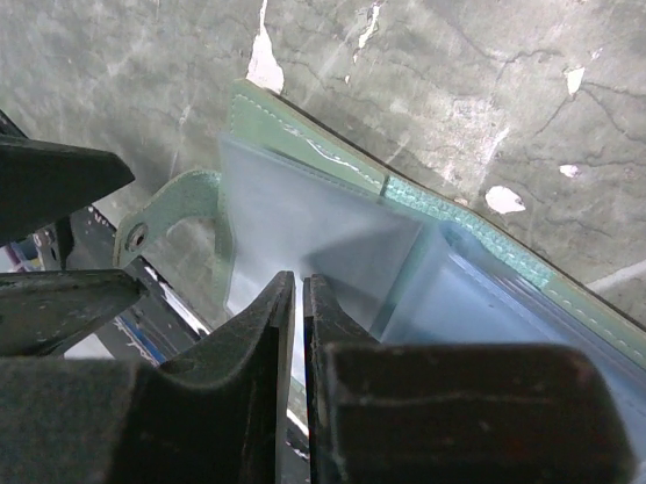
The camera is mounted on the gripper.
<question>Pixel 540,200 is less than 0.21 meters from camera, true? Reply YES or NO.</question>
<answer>YES.</answer>
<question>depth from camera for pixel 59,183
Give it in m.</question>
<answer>0.167 meters.</answer>
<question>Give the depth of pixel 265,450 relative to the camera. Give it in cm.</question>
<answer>7.5 centimeters.</answer>
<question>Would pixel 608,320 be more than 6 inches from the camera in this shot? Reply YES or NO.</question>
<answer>NO.</answer>
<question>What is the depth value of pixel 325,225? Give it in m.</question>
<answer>0.140 meters.</answer>
